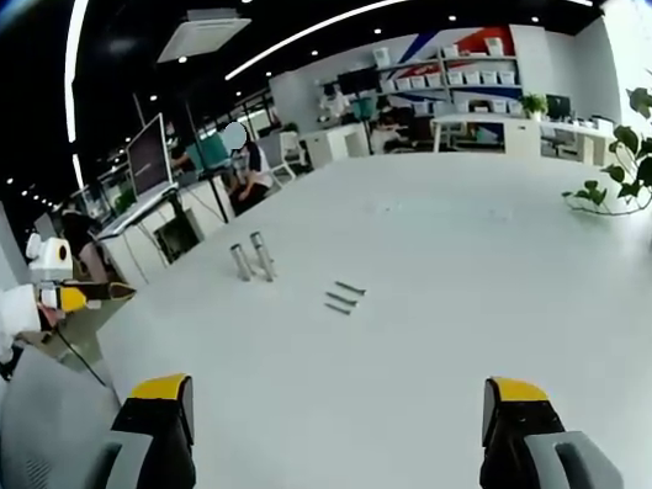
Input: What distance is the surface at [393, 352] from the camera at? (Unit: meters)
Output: 0.239 m.
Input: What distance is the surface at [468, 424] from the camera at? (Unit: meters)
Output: 0.150 m.
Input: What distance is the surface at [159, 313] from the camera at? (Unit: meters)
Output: 0.418 m.
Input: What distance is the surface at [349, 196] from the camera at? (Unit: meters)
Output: 0.690 m.
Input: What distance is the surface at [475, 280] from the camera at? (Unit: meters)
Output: 0.295 m.
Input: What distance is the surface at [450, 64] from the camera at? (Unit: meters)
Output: 3.629 m.
